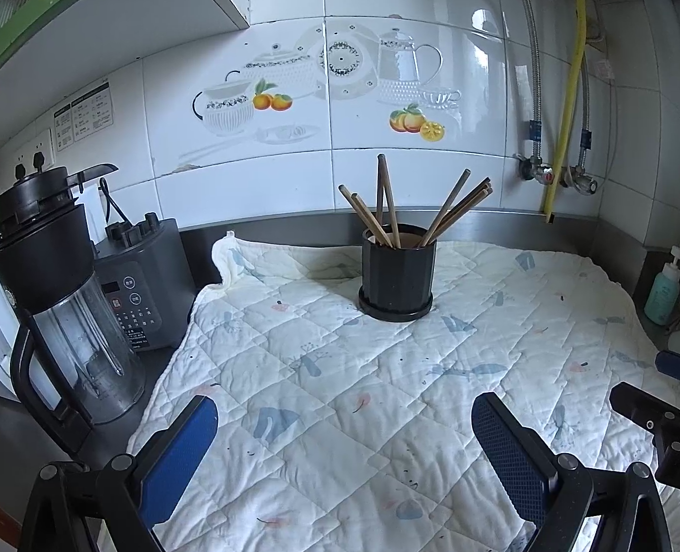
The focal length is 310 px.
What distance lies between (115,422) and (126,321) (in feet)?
0.466

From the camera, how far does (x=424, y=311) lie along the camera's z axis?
1.398 feet

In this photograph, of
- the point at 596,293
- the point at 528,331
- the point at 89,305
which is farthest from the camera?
the point at 596,293

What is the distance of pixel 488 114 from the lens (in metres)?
0.462

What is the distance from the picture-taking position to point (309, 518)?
0.611 feet

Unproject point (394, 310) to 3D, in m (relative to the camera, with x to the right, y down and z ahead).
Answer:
(0.075, 0.048, 0.421)

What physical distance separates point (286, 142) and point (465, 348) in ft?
1.370

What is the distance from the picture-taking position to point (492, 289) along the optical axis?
48.1 centimetres

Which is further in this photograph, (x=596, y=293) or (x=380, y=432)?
(x=596, y=293)

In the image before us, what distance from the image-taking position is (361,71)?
425 millimetres

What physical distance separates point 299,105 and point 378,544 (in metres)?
0.566

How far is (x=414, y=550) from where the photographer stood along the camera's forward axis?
0.509 feet

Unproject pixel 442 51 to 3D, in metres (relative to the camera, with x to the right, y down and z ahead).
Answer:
(0.174, -0.396, 0.408)

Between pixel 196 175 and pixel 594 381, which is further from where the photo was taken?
pixel 196 175

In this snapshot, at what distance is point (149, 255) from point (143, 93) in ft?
1.076

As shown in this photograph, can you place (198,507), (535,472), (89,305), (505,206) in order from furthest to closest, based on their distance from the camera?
(505,206) → (89,305) → (198,507) → (535,472)

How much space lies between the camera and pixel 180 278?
16.99 inches

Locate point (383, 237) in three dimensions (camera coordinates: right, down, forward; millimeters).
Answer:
(51, -46, 364)

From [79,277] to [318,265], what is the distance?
38.0cm

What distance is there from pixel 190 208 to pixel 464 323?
1.645ft

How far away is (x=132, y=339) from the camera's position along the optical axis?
1.191 feet

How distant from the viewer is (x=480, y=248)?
0.538 metres

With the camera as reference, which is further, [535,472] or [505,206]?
[505,206]
